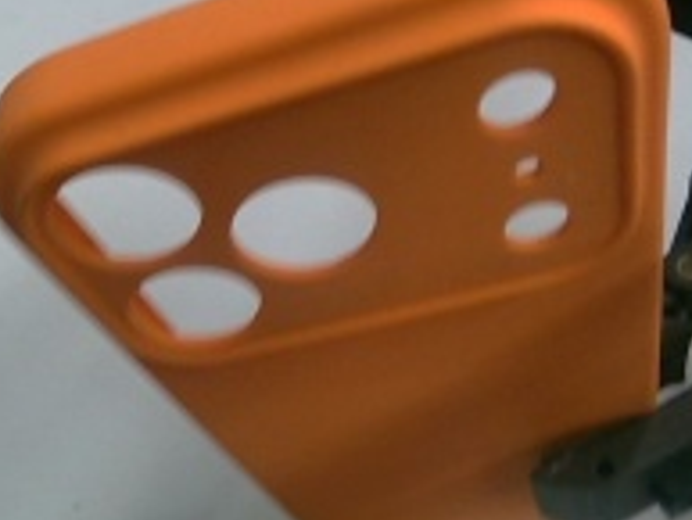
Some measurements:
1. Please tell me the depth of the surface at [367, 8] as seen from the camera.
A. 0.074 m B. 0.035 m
A.
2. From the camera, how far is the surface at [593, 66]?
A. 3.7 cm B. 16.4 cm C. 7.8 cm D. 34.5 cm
C.
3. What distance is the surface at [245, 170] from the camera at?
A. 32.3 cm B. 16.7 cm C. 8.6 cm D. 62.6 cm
C.
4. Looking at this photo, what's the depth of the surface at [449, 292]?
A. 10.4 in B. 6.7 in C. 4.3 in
C.
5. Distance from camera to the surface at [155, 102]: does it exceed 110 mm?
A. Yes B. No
B.
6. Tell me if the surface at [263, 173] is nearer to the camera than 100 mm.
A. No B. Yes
B.
